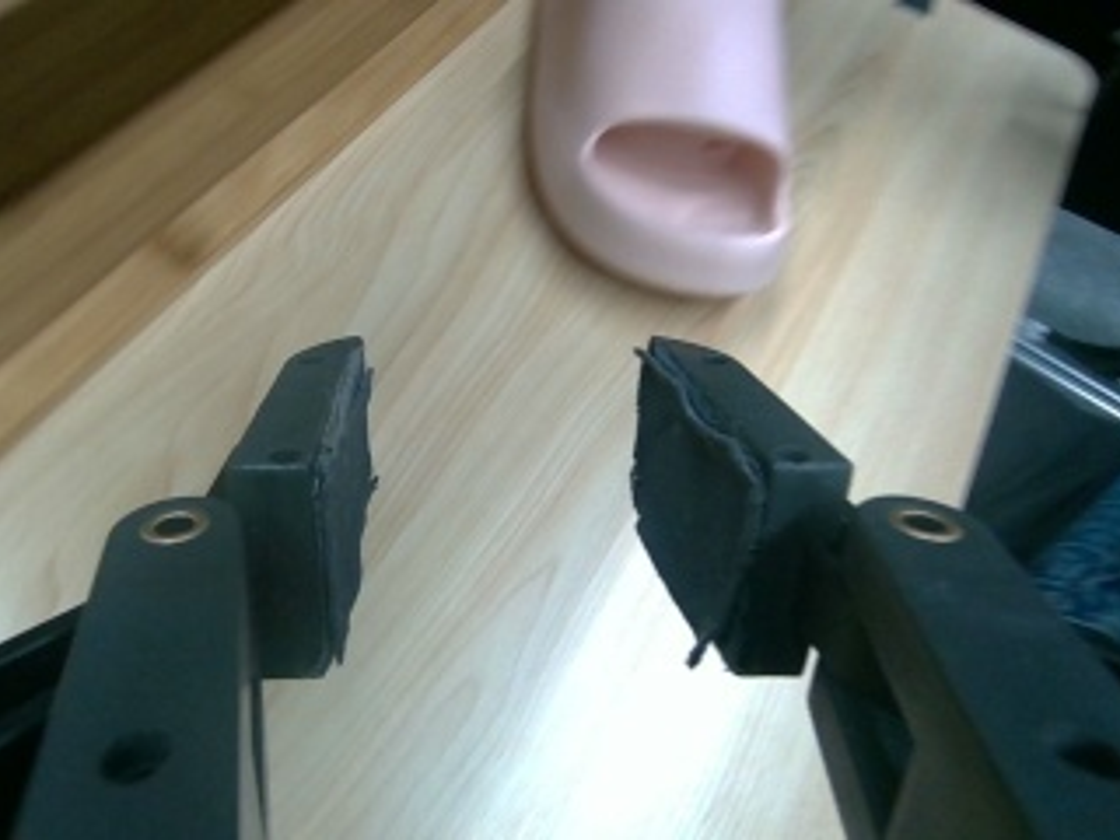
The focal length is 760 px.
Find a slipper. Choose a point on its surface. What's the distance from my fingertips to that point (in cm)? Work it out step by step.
Where the fingertips would meet: pixel (488, 387), depth ≈ 10.8 cm
Slipper: pixel (659, 113), depth ≈ 30.1 cm
Ahead = object depth − fingertip depth = 30.1 − 10.8 = 19.3 cm
Right of the fingertips ≈ 7.6 cm
Down from the fingertips ≈ -11.7 cm
Straight-line distance = √(ahead² + right² + down²) = √(19.3² + 7.6² + (-11.7)²) = 23.8 cm
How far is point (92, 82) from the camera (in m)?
0.333
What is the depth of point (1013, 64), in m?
0.459
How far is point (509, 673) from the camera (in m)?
0.247
